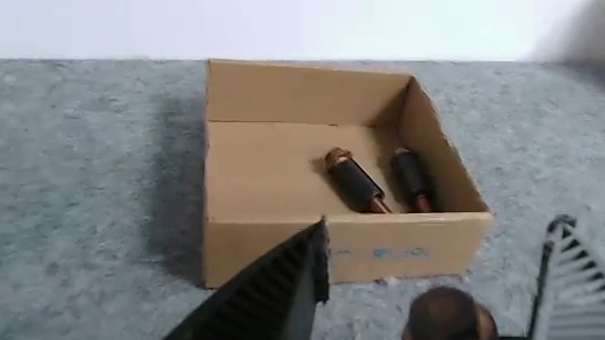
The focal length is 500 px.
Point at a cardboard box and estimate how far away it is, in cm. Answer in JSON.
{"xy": [278, 117], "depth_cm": 37.4}
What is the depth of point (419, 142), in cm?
36.4
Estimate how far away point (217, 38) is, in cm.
42.7
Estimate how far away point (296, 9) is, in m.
0.43
